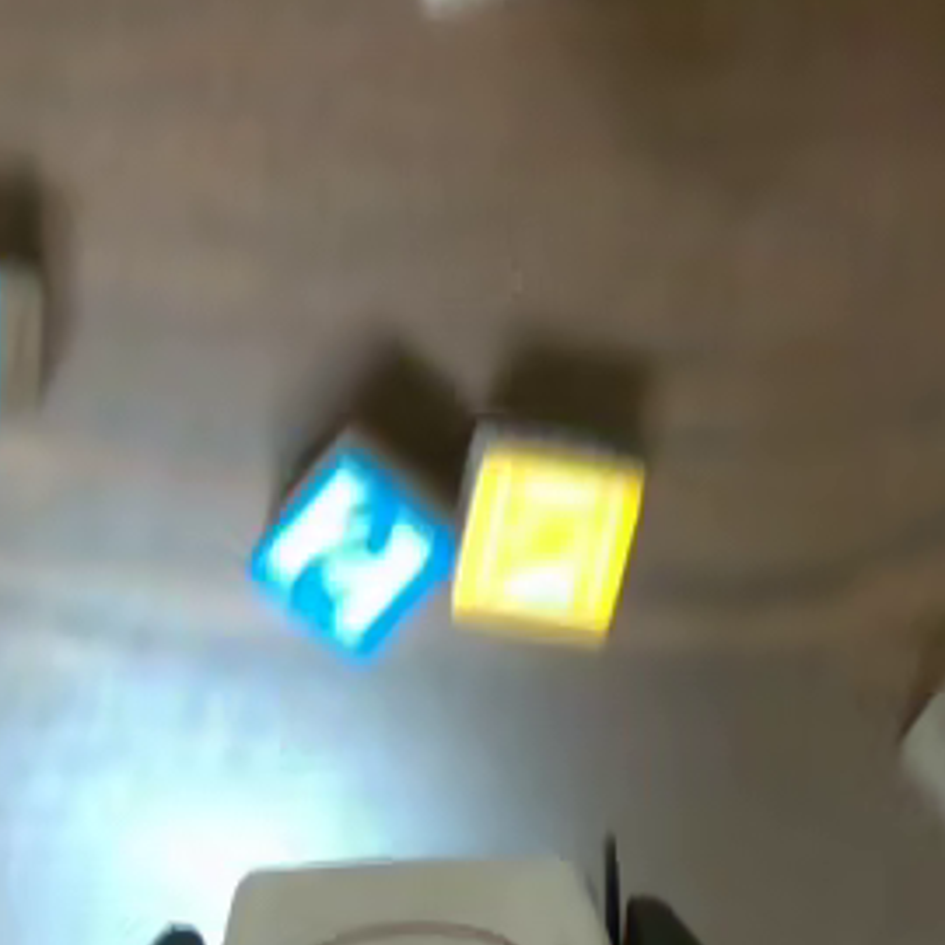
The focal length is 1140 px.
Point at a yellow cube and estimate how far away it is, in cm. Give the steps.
Position in the image: (551, 491)
Edges: (531, 630), (564, 447)
Size in pixels = sqrt((564 - 531)^2 + (630 - 447)^2) = 186 px
Physical size: about 3.5 cm
Distance = focal length * physical size / size in pixels = 1140 * 3.5 / 186 = 21.5 cm
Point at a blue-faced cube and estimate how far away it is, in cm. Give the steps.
Position in the image: (358, 547)
Edges: (294, 618), (413, 485)
Size in pixels = sqrt((413 - 294)^2 + (618 - 485)^2) = 178 px
Physical size: about 3.4 cm
Distance = focal length * physical size / size in pixels = 1140 * 3.4 / 178 = 21.8 cm
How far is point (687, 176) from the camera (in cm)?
21.8
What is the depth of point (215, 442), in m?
0.236
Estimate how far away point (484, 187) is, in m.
0.219
